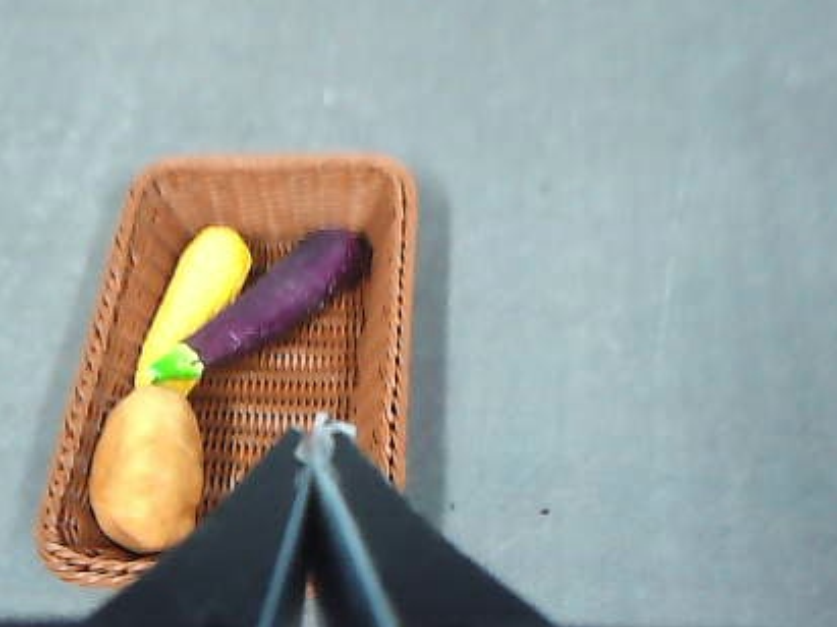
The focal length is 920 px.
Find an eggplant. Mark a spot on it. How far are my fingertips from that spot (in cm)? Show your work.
Where the fingertips would meet: pixel (322, 447), depth ≈ 13.4 cm
Eggplant: pixel (332, 257), depth ≈ 57.9 cm
Forward = object depth - fingertip depth = 57.9 - 13.4 = 44.5 cm
Right of the fingertips ≈ 0.6 cm
Down from the fingertips ≈ -3.4 cm
Total distance = √(forward² + right² + down²) = √(44.5² + 0.6² + (-3.4)²) = 44.6 cm
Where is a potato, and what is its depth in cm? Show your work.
Position in the image: (147, 467)
Opposite edges: (146, 387), (146, 550)
Size in pixels = 550 - 387 = 163 px
Real size ≈ 8.5 cm
Distance from the camera = focal length × real size / size in pixels = 920 × 8.5 / 163 = 48.0 cm
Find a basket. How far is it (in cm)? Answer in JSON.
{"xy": [341, 365], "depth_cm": 57.4}
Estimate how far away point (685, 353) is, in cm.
57.1
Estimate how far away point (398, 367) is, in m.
0.51
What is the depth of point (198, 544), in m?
0.09
